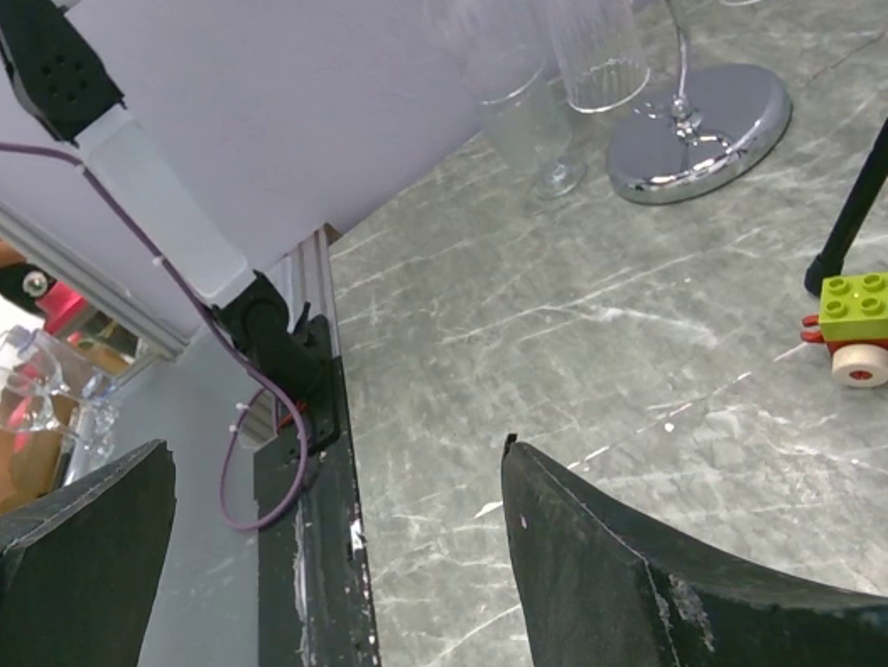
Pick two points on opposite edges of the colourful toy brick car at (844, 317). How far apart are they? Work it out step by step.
Real size: about 6.1 cm
Opposite edges: (844, 277), (844, 384)
Size in pixels = 384 - 277 = 107 px
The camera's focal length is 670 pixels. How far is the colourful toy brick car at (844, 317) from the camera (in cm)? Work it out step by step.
Distance from the camera = focal length * real size / size in pixels = 670 * 6.1 / 107 = 38.2 cm
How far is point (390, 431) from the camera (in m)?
0.617
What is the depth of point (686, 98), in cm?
56.3
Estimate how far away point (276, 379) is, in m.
0.685
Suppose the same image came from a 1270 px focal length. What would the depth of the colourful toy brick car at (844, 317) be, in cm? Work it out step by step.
Distance from the camera = focal length * real size / size in pixels = 1270 * 6.1 / 107 = 72.4 cm
